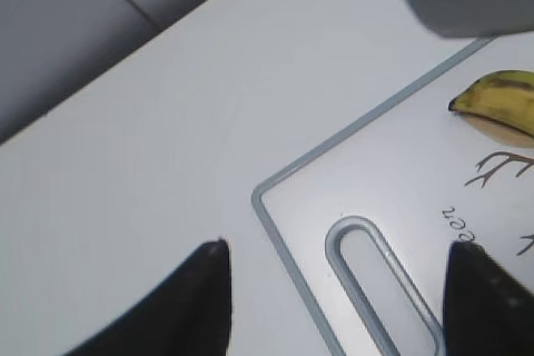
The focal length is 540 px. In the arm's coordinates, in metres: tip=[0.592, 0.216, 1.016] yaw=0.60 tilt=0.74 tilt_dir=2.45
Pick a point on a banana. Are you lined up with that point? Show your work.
Banana: at (531, 102)
Where the gripper would land if it went straight down: (425, 318)
Error right in the picture ≈ 0.071 m
Error up in the picture ≈ 0.122 m
Picture right, in the arm's axes = (cos(yaw), sin(yaw)) = (cos(0.60), sin(0.60)) = (0.825, 0.565)
Picture up, in the arm's axes = (-sin(yaw), cos(yaw)) = (-0.565, 0.825)
Move = error right * picture right + error up * picture up = 0.071 * (0.825, 0.565) + 0.122 * (-0.565, 0.825) = (-0.010, 0.141) m
New position = tip + move = (0.592, 0.216) + (-0.010, 0.141) = (0.582, 0.357) m
Distance to move = sqrt((-0.010)^2 + 0.141^2) = 0.141 m
Lined up (within 0.02 m)? 0.141 >= 0.02, so no
